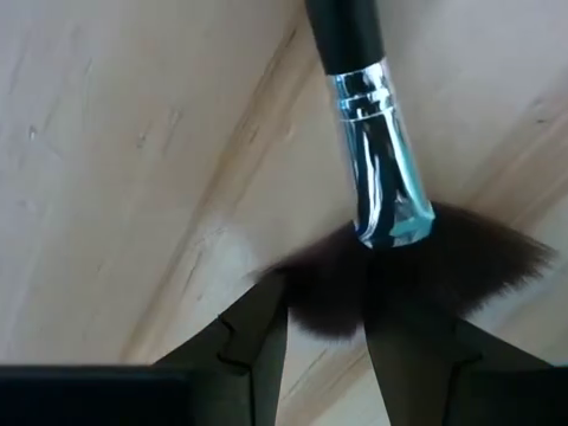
[request] checking depth order, the spot at pixel (161, 309) or the spot at pixel (541, 110) nearer the camera? Reply in plain English.
[reply] The spot at pixel (541, 110) is closest.
[request] What depth would a depth sensor at the camera report for the spot at pixel (43, 268)? Roughly is fine. Reply in plain English.
[reply] The camera is 10 cm from the spot at pixel (43, 268).
[request] Can you tell if the spot at pixel (392, 406) is closer to the camera than the spot at pixel (210, 270)?
[reply] yes
